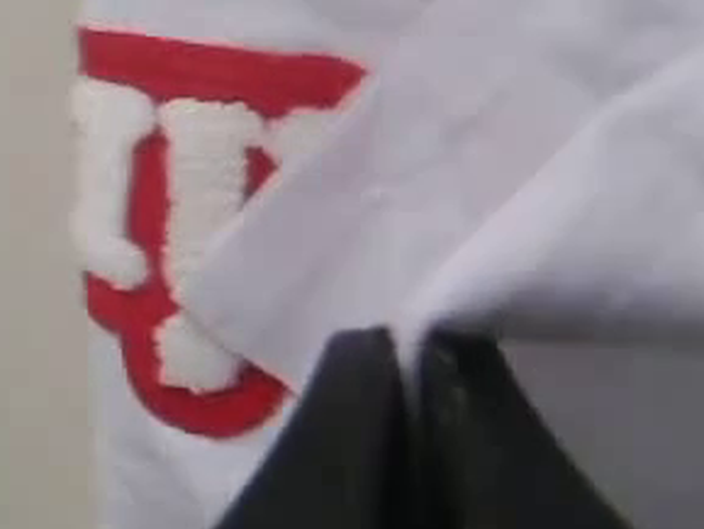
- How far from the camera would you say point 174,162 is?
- It's about 26.0 cm away.
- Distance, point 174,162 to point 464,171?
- About 6.7 cm apart.
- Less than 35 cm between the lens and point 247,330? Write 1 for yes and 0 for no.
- 1
